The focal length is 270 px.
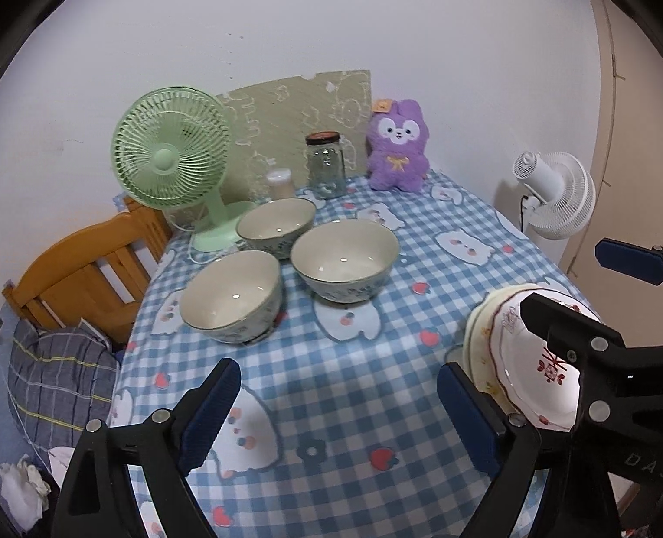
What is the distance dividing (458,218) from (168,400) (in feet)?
1.801

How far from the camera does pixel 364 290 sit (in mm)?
283

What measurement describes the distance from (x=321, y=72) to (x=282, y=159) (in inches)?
8.94

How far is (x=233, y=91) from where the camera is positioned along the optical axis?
457 mm

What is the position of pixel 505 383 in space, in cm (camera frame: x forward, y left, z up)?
(17.2, -14.5, -9.3)

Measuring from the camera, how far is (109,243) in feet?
1.765

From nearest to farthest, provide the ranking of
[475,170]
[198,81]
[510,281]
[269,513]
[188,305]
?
[269,513]
[188,305]
[510,281]
[198,81]
[475,170]

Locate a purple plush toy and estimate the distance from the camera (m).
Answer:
(397, 148), 0.515 m

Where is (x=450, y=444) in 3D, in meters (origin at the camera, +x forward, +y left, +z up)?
(0.185, -0.108, -0.157)

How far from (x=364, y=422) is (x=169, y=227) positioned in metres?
0.650

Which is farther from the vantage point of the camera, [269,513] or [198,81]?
[198,81]

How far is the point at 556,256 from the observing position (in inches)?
40.81

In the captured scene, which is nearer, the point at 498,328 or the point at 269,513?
the point at 269,513

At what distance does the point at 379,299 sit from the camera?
1.100ft

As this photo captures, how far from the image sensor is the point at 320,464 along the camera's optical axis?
0.191 metres

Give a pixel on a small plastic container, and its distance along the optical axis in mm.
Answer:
(279,183), 541 mm

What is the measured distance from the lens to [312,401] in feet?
0.794

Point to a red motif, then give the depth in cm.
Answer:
[551, 371], 18.8 cm

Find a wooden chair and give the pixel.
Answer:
[87,271]

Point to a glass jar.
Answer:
(326, 165)

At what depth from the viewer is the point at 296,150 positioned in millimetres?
578

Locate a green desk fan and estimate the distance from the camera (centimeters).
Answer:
[170,154], 31.5 centimeters

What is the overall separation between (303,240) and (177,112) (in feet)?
0.887
